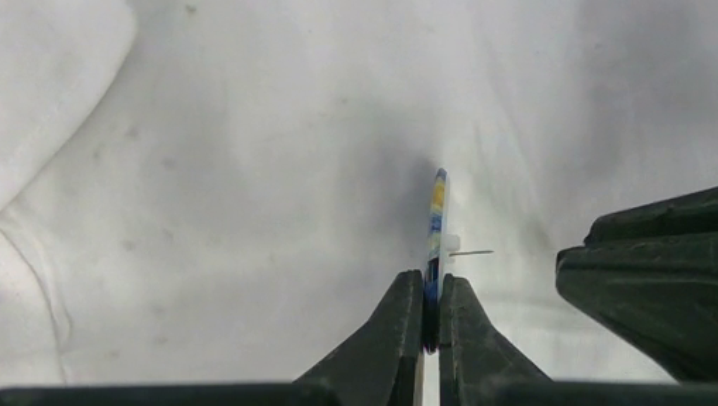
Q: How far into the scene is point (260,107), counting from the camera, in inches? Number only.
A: 6.0
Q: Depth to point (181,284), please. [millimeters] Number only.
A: 157
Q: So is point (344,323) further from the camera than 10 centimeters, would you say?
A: yes
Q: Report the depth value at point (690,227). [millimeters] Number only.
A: 117
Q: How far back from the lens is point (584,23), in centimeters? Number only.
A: 14.9
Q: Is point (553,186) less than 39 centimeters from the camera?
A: yes
